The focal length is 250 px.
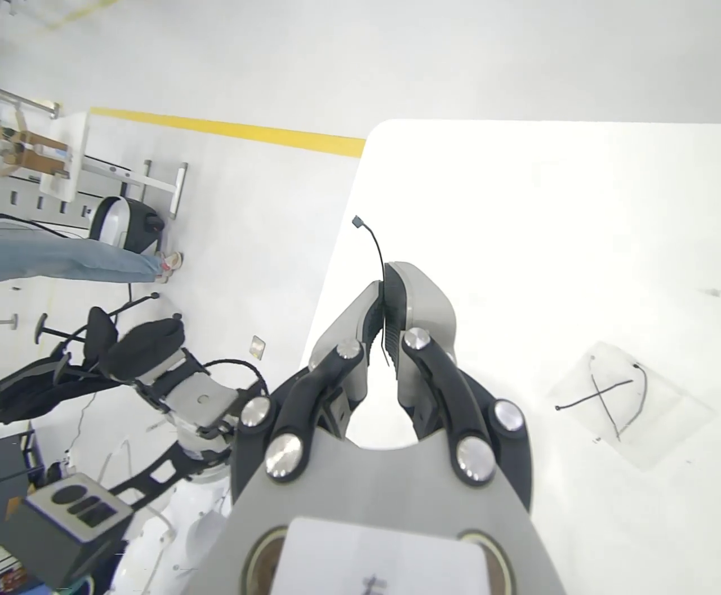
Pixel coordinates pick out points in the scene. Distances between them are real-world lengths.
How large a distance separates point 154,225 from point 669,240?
3.032 metres

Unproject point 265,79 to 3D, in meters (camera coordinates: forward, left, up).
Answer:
(1.750, 0.812, 1.384)

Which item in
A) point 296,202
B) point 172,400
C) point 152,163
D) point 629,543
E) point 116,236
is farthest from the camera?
point 152,163

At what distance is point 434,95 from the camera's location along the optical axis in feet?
3.816

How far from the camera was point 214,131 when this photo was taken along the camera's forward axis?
6.575 ft

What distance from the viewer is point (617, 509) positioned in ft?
0.963

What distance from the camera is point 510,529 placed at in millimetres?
49

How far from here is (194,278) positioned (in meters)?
2.000

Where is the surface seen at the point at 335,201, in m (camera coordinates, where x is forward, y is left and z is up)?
(1.398, 0.260, 0.423)

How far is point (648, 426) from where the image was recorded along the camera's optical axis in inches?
11.28

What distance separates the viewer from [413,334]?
0.288 ft

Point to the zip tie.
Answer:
[373, 242]

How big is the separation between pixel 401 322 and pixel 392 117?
1423 millimetres

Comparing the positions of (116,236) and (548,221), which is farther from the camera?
(116,236)

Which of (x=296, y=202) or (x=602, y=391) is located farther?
(x=296, y=202)

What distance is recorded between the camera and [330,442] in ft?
0.202

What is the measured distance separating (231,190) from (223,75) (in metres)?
0.978

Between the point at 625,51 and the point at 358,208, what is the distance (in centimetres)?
113.5
